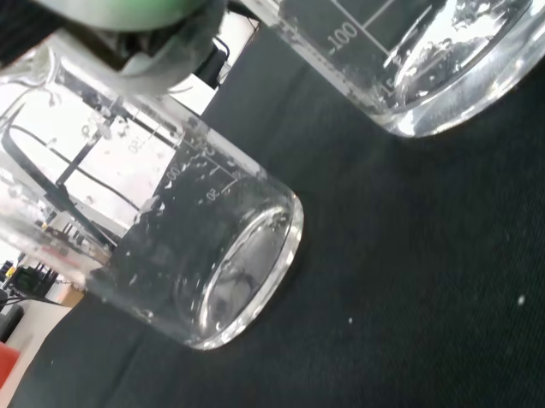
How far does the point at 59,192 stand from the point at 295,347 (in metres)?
0.075

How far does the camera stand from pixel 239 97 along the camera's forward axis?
0.423m

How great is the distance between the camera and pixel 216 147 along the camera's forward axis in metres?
0.163

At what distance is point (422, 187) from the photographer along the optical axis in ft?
0.429

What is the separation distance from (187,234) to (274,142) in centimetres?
11.4

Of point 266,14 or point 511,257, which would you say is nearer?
point 511,257

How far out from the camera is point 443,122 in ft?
0.446

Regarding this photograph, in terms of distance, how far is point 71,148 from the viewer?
141 mm

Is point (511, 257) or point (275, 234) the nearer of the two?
point (511, 257)

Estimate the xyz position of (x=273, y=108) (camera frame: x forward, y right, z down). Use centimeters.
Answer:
(30.8, 0.1, -5.7)

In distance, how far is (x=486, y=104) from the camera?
0.422ft

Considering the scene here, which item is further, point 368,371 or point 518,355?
point 368,371

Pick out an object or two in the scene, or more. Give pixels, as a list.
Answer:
- smaller beaker [204,255]
- taller beaker [410,58]

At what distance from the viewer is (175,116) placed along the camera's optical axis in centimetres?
15.7

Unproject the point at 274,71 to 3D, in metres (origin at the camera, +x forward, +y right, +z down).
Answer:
(0.371, 0.002, -0.094)

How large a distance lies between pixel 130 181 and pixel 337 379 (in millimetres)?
79

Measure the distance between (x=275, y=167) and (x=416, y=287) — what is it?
13.5 cm

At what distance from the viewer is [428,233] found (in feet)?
0.387
